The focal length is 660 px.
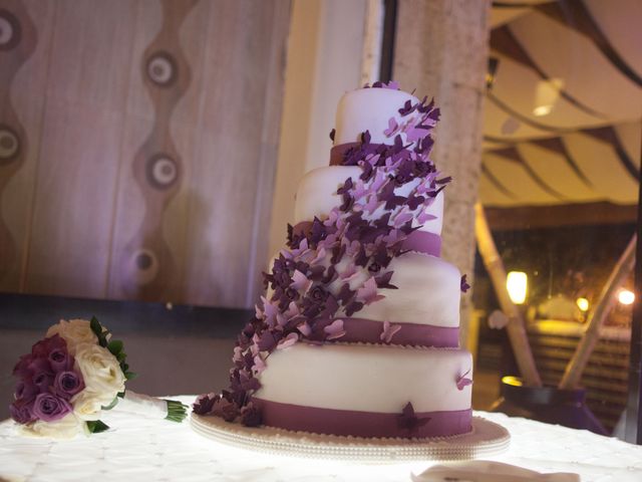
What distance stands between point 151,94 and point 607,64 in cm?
185

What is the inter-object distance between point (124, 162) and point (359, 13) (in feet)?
4.74

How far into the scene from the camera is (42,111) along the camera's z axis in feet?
7.96

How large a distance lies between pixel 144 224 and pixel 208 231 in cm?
28

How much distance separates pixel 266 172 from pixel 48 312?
1147 millimetres

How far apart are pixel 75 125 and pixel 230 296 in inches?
37.2

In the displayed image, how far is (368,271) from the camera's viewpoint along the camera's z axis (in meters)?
1.31

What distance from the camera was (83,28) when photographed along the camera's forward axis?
2.52 m

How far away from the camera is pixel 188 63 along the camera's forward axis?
2.77m

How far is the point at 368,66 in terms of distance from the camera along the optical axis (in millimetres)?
3289

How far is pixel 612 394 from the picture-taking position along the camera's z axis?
8.35 feet

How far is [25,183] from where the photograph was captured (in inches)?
94.6

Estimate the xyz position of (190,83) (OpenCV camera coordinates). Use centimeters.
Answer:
(-55, -66, 277)

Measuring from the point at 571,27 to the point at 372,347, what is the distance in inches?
86.1

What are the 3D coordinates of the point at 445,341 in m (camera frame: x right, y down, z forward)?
(0.26, 0.21, 1.41)

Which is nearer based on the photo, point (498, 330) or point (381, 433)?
point (381, 433)

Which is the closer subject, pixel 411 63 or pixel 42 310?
pixel 42 310

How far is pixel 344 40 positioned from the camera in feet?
10.7

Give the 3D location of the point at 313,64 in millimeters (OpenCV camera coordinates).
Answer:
(-36, -843, 3174)

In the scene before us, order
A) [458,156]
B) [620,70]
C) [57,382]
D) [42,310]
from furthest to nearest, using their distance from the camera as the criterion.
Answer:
[458,156], [620,70], [42,310], [57,382]

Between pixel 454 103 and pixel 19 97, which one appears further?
pixel 454 103

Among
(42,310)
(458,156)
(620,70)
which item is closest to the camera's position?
(42,310)

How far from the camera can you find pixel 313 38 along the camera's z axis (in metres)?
3.19
